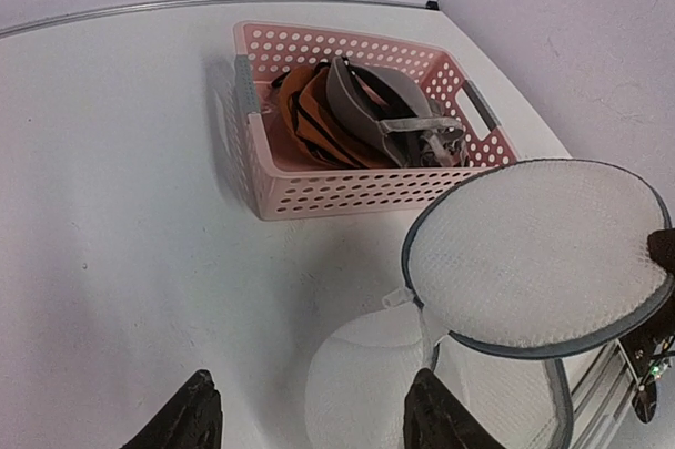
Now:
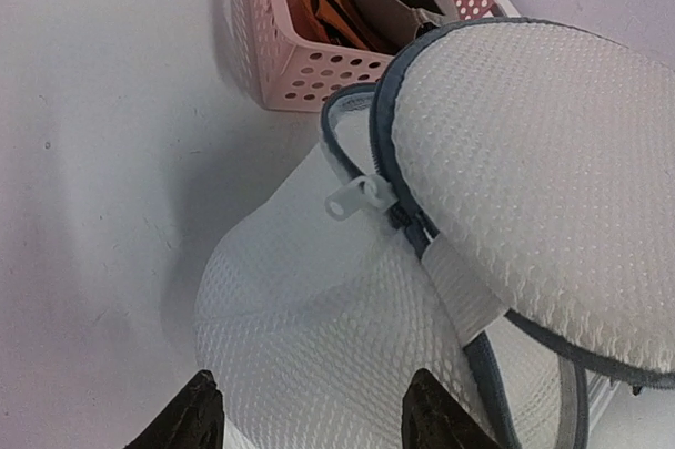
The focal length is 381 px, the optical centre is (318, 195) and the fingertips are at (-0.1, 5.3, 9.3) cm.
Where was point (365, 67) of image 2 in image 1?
[340, 181]
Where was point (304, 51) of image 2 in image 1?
[284, 180]
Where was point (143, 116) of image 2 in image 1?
[161, 237]
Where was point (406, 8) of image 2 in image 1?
[373, 121]
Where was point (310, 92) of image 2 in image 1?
[297, 205]
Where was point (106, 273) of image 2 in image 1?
[143, 367]
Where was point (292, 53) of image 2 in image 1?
[274, 182]
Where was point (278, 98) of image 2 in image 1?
[271, 212]
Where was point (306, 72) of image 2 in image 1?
[290, 192]
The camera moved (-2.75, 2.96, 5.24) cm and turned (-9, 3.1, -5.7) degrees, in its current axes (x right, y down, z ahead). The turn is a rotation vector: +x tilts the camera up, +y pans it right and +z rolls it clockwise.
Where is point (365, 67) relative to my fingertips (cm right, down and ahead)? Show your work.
Same point in image 1: (340, 181)
Lens distortion: too large to triangulate
Depth ≈ 24.6 cm
Right of the camera ≈ 3.2 cm
Down from the camera ≈ -8.7 cm
From the fingertips = (right, down, depth) - fingertips = (3.2, -8.7, 24.6) - (-0.1, 5.3, 9.3) = (3.3, -14.0, 15.3) cm
Is that point where the fingertips would close? no
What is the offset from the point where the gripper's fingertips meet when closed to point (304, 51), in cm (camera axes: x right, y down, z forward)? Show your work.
Same point in image 1: (284, 180)
Lens distortion: too large to triangulate
Depth ≈ 22.2 cm
Right of the camera ≈ -0.8 cm
Down from the camera ≈ -8.9 cm
From the fingertips = (right, down, depth) - fingertips = (-0.8, -8.9, 22.2) - (-0.1, 5.3, 9.3) = (-0.7, -14.2, 12.9) cm
Is that point where the fingertips would close? no
